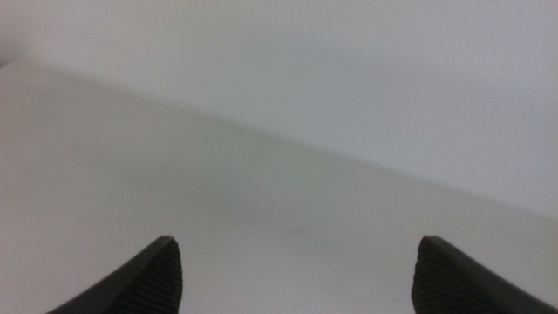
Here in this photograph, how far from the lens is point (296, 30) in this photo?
1.762ft

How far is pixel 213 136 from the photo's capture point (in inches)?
25.58

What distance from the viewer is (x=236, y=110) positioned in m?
0.654

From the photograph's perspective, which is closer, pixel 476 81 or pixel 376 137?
pixel 476 81

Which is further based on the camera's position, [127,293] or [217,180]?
[217,180]

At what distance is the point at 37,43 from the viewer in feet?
2.422

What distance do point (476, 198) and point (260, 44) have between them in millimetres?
386

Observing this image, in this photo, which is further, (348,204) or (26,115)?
(26,115)

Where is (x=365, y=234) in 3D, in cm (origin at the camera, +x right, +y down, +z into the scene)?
(11.3, 10.0, 51.2)

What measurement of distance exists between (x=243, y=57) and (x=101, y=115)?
271mm

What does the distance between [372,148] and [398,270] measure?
0.194 metres

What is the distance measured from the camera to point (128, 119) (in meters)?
0.667

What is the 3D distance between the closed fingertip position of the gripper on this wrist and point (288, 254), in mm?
371

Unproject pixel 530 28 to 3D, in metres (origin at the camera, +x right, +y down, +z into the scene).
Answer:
(0.280, -0.143, 0.439)

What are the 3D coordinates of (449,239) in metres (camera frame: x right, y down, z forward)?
(0.221, 0.106, 0.514)

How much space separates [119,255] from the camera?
460mm

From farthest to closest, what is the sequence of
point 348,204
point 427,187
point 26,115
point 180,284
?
point 26,115 → point 427,187 → point 348,204 → point 180,284

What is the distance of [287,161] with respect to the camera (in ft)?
2.017

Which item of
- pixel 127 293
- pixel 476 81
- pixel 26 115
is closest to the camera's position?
pixel 127 293

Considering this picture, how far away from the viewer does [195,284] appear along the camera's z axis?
439mm

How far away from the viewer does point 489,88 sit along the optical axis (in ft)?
1.608

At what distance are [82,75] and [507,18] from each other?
69.4cm

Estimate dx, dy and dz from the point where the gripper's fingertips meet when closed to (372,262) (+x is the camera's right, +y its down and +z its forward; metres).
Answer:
(0.107, 0.095, 0.360)

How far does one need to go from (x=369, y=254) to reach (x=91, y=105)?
527mm

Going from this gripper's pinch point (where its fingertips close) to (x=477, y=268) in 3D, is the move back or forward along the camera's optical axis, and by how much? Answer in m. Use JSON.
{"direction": "back", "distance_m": 0.024}

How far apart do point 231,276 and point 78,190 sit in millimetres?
249

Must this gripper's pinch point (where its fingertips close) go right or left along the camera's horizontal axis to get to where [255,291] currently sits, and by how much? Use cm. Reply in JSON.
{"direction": "left", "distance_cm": 3.2}
